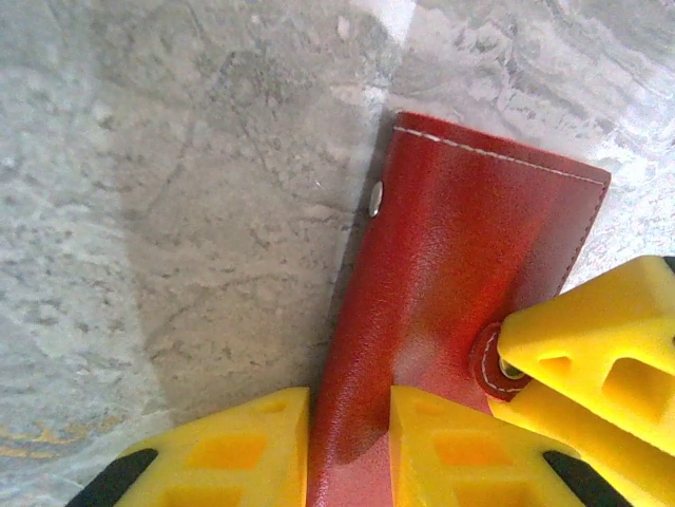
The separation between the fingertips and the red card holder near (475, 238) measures 47 millimetres.
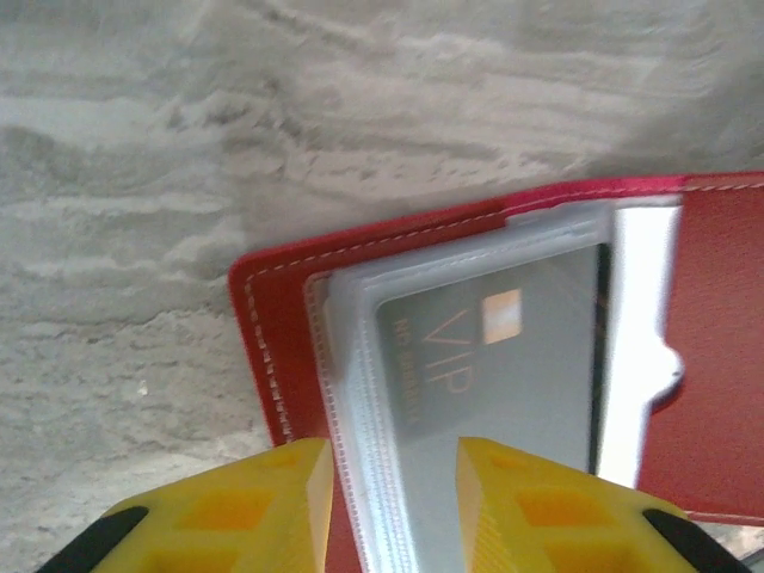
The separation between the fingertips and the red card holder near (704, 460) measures 96 millimetres.
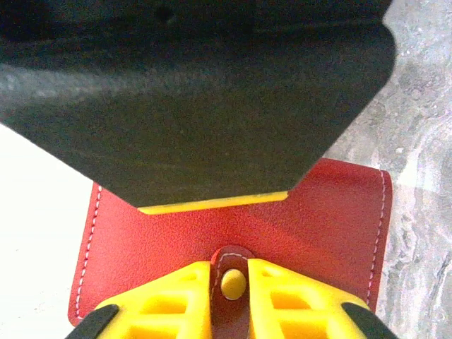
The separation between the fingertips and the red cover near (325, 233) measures 37 millimetres.
